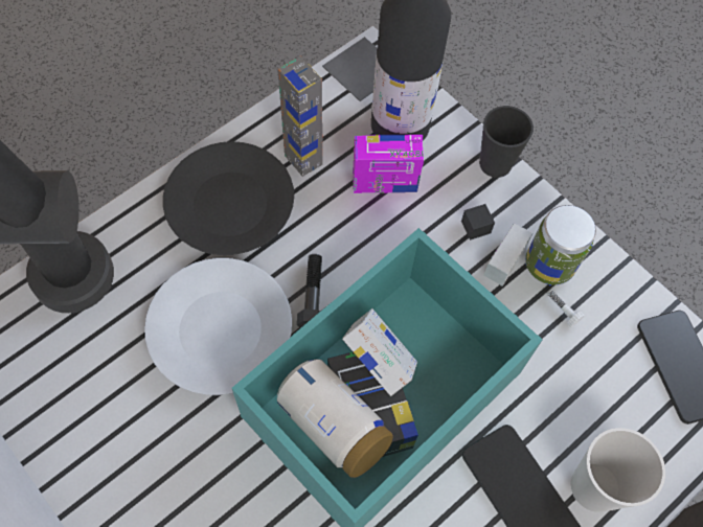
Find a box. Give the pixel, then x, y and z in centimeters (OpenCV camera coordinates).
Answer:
[507,254], at (20.6, -1.2, 111.0)

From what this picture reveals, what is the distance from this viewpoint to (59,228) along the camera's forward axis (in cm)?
91.8

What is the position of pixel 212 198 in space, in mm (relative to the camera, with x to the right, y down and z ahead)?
(-195, -92, 1175)

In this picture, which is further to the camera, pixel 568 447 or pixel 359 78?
pixel 359 78

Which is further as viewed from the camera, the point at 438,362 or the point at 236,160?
the point at 236,160

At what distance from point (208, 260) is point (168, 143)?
1.21m

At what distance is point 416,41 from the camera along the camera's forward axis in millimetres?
1015

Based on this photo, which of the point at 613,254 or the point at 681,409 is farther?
the point at 613,254

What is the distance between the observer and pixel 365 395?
38.96 inches

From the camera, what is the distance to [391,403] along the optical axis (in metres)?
0.99

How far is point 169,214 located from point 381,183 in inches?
11.60

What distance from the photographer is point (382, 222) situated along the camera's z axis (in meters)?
1.17

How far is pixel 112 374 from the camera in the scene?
41.83 inches

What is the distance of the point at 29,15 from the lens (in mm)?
2415

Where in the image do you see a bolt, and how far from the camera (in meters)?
(311, 291), 1.094 meters

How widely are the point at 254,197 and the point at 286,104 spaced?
15.6 centimetres

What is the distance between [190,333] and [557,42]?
1715 millimetres

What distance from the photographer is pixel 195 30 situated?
240.5 centimetres

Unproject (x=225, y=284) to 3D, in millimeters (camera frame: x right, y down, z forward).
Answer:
(-168, 29, 1113)
